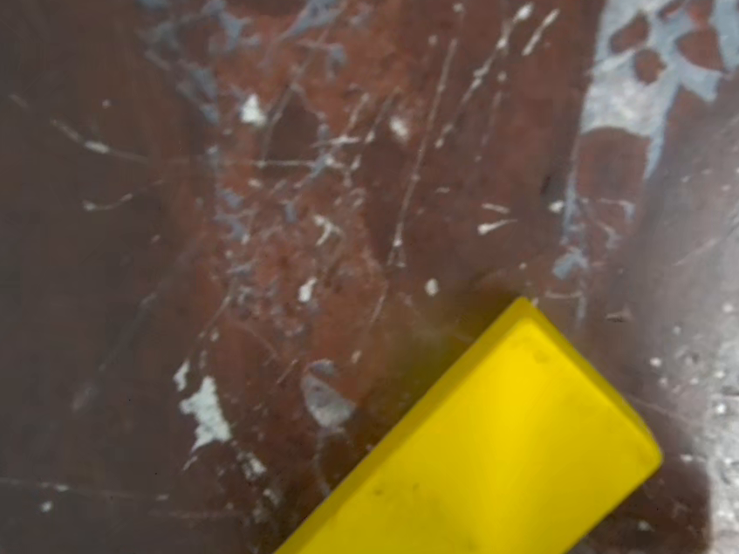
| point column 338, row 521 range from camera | 3.8 in |
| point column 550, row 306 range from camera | 3.9 in |
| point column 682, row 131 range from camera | 3.5 in |
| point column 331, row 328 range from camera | 4.2 in |
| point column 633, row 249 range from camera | 3.7 in |
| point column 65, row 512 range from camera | 4.8 in |
